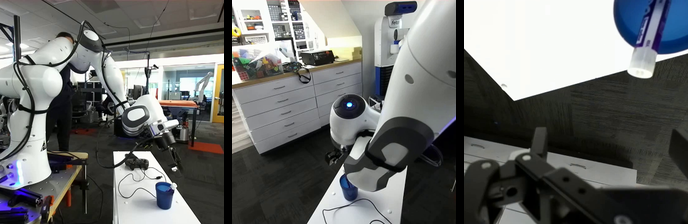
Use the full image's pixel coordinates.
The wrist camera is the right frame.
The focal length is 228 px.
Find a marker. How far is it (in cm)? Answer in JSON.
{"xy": [651, 34], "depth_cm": 16.9}
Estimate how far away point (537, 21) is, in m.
0.291
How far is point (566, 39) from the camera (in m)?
0.301
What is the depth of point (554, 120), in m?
1.570
